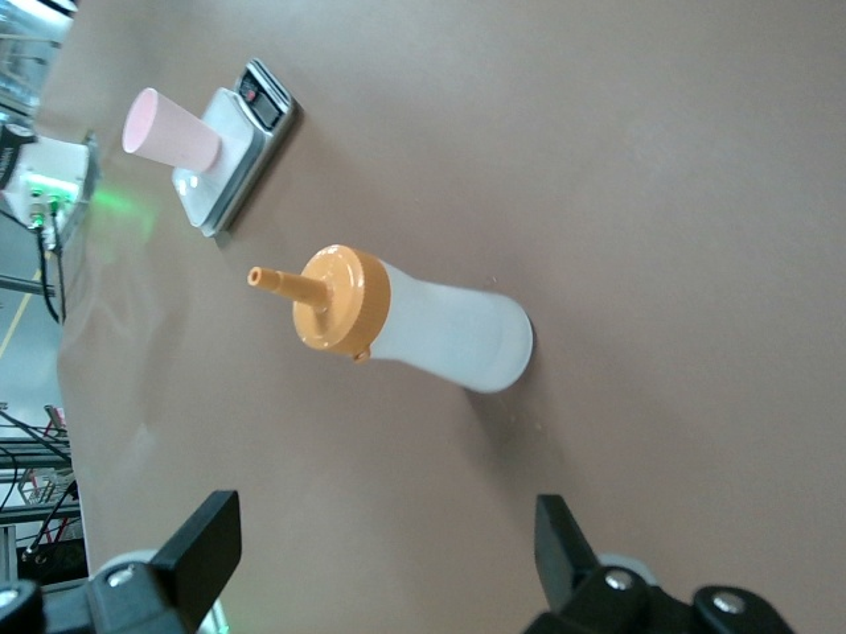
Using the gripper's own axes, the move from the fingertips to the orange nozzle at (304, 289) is 0.045m left, 0.064m up and 0.082m forward.
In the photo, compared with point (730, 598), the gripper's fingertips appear higher.
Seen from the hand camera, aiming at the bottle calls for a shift up.
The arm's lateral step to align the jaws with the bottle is 0.019m left.
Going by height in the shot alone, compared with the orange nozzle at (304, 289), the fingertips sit lower.
